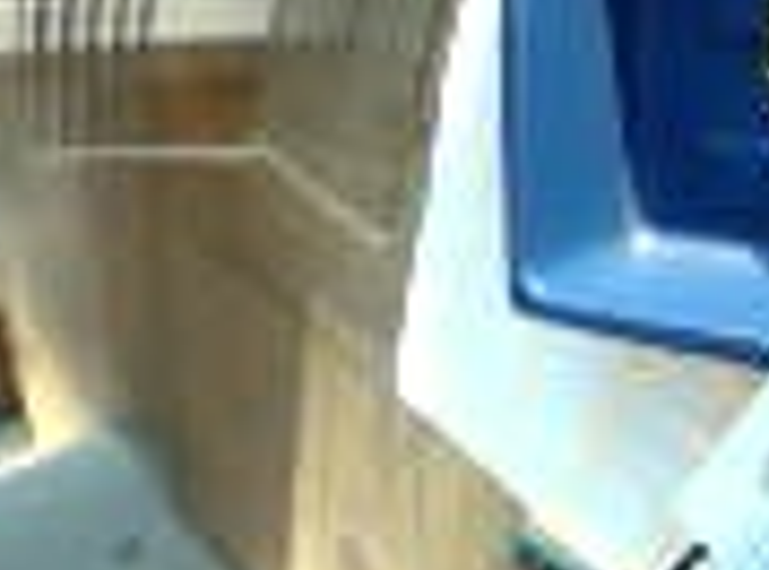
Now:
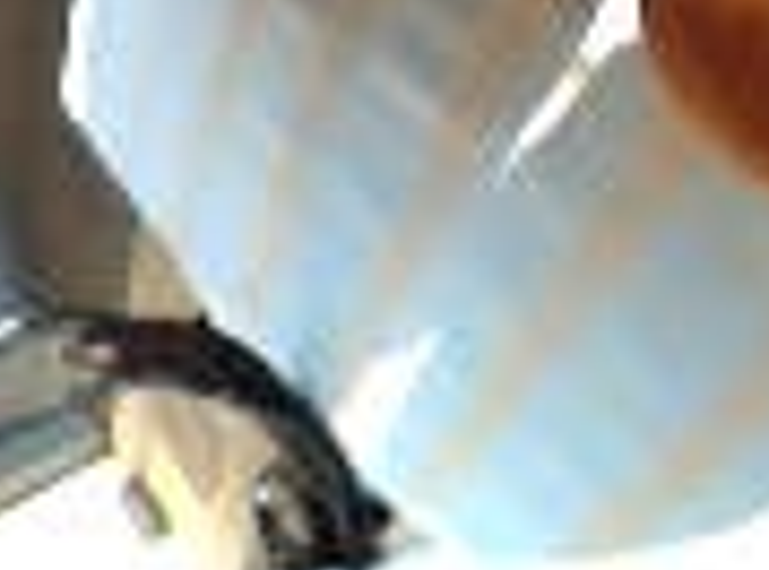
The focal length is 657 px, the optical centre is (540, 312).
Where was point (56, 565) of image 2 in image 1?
out of view
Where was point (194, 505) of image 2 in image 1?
out of view
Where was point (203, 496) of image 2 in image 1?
out of view
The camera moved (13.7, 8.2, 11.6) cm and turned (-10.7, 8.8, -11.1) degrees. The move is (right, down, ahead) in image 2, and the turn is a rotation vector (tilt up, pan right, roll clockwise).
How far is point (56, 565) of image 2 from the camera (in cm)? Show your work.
Same point in image 1: out of view, so can't triangulate
Estimated depth ≈ 254.3 cm
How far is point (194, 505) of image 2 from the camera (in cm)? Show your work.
Same point in image 1: out of view, so can't triangulate
Estimated depth ≈ 254.1 cm
